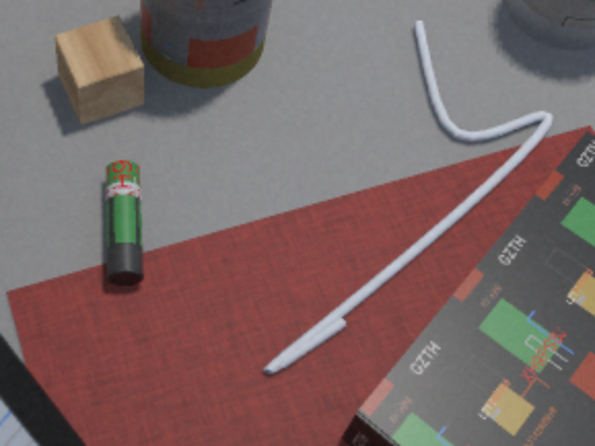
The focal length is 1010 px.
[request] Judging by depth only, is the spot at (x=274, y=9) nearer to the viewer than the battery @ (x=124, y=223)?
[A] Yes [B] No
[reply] B
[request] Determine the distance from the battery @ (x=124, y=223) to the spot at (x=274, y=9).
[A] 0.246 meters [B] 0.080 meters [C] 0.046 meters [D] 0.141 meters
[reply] D
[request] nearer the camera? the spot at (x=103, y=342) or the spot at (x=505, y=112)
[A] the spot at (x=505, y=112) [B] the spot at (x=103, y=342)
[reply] B
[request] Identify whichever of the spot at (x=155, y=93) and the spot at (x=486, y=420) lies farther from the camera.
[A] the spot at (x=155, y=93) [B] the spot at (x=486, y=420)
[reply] A
